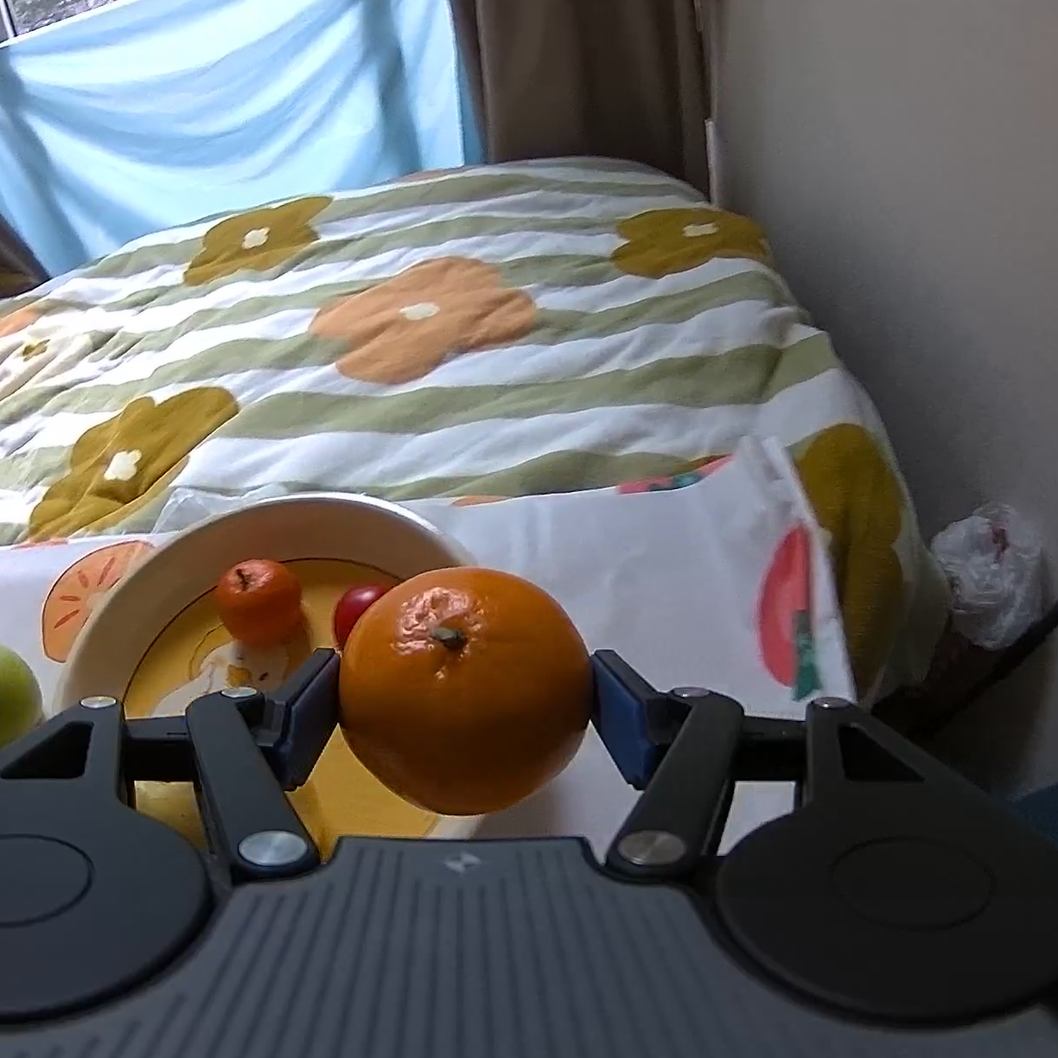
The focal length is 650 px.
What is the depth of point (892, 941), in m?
0.036
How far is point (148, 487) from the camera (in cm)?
67.1
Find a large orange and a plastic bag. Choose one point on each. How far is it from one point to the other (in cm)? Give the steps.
Large orange: pixel (462, 673), depth ~ 11.1 cm
Plastic bag: pixel (986, 552), depth ~ 52.3 cm
Difference in the image plane ~ 56.9 cm
Depth difference = 52.3 - 11.1 = 41.2 cm
Distance = sqrt(difference in the image plane**2 + depth difference**2) = sqrt(56.9**2 + 41.2**2) = 70.2 cm
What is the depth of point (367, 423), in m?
0.665
